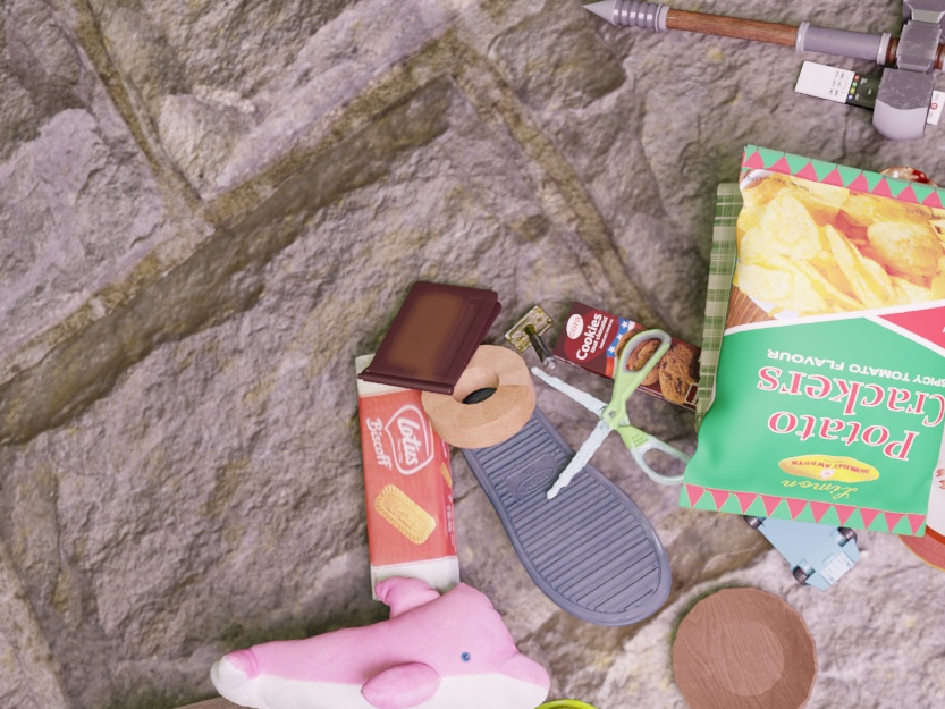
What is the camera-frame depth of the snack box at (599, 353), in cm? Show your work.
Edge pixels: (561, 327), (698, 380)
Physical size parallel to the image plane ≈ 12.7 cm
Size in pixels = sqrt((698 - 561)^2 + (380 - 327)^2) = 147 px
Focal length ≈ 1040 px
Distance = focal length * physical size / size in pixels = 1040 * 12.7 / 147 = 89.9 cm
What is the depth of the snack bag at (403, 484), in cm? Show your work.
Edge pixels: (400, 388), (415, 578)
Physical size parallel to the image plane ≈ 17.0 cm
Size in pixels = sqrt((415 - 400)^2 + (578 - 388)^2) = 191 px
Distance = focal length * physical size / size in pixels = 1040 * 17.0 / 191 = 92.6 cm
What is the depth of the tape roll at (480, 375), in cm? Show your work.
Edge pixels: (436, 433), (525, 361)
Physical size parallel to the image plane ≈ 9.7 cm
Size in pixels = sqrt((525 - 436)^2 + (433 - 361)^2) = 114 px
Distance = focal length * physical size / size in pixels = 1040 * 9.7 / 114 = 88.5 cm
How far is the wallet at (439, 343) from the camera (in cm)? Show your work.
Edge pixels: (360, 378), (497, 294)
Physical size parallel to the image plane ≈ 14.1 cm
Size in pixels = sqrt((497 - 360)^2 + (378 - 294)^2) = 161 px
Distance = focal length * physical size / size in pixels = 1040 * 14.1 / 161 = 91.1 cm
